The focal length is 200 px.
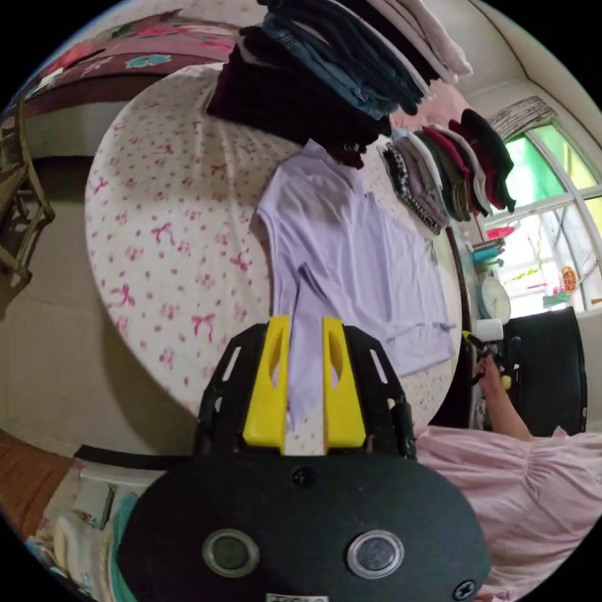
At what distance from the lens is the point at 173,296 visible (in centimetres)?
20.7

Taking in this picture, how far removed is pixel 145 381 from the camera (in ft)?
0.556

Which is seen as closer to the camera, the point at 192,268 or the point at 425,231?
the point at 192,268

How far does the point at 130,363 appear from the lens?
0.539 ft

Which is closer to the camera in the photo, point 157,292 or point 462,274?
point 157,292

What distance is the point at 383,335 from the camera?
1.283 ft

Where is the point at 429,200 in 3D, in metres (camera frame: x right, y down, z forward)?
(0.489, -0.399, 0.633)

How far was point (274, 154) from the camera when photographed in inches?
13.49

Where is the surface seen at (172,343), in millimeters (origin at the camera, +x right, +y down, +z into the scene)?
(-143, 44, 195)

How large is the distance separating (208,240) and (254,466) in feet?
0.851

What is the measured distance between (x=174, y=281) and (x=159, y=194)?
13.0 cm

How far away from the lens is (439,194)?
591mm

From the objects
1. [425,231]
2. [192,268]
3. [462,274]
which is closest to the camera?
[192,268]

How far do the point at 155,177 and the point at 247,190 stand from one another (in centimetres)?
14.3

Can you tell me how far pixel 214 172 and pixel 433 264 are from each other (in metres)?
0.784

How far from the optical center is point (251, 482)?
40mm

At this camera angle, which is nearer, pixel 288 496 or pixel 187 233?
pixel 288 496

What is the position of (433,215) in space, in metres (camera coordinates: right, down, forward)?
(0.561, -0.377, 0.718)

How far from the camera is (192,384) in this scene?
19.6 cm

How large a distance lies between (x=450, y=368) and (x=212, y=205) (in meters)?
0.882

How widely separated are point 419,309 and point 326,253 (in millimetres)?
352

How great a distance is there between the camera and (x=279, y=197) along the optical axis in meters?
0.320

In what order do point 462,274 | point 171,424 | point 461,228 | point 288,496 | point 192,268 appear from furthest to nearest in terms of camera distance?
point 461,228
point 462,274
point 192,268
point 171,424
point 288,496
